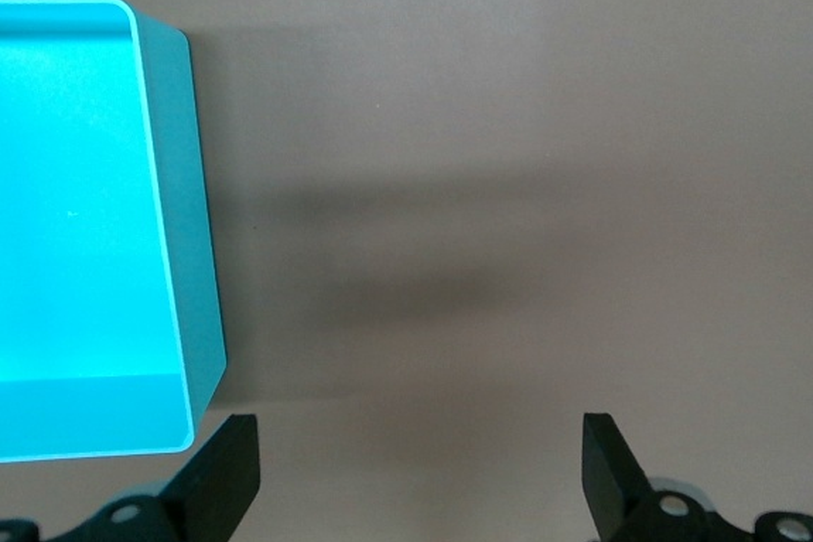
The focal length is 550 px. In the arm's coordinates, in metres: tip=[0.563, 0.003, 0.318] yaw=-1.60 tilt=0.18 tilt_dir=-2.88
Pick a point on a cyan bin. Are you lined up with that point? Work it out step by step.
Cyan bin: pixel (115, 354)
Going straight down, the gripper lands at: (424, 190)
Offset right in the image: about -0.286 m
Offset up in the image: about -0.139 m
Image right, in the arm's axes = (cos(yaw), sin(yaw)) = (cos(-1.60), sin(-1.60)) = (-0.029, -1.000)
Image up, in the arm's axes = (-sin(yaw), cos(yaw)) = (1.000, -0.029)
Move = offset right * image right + offset up * image up = -0.286 * (-0.029, -1.000) + (-0.139) * (1.000, -0.029) = (-0.131, 0.290) m
Target = tip + move = (0.563, 0.003) + (-0.131, 0.290) = (0.432, 0.293) m
Length of the move = sqrt((-0.131)^2 + 0.290^2) = 0.318 m
Lined up (within 0.02 m)? 0.318 >= 0.02, so no
